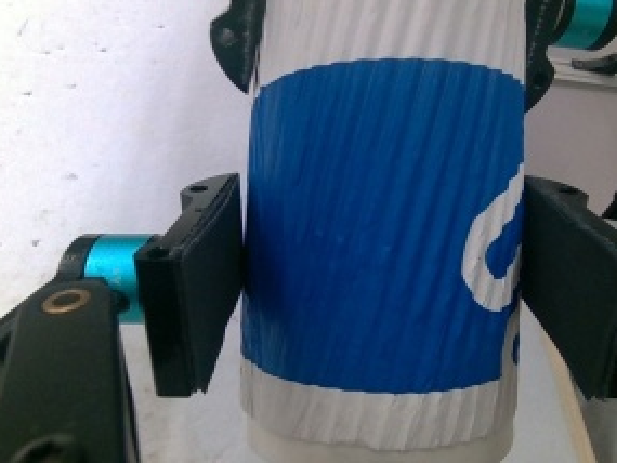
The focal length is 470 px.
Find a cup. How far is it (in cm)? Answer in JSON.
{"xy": [386, 228], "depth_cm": 6.9}
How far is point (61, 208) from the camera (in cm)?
19.2
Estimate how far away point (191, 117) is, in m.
0.23
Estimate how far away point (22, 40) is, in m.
0.24
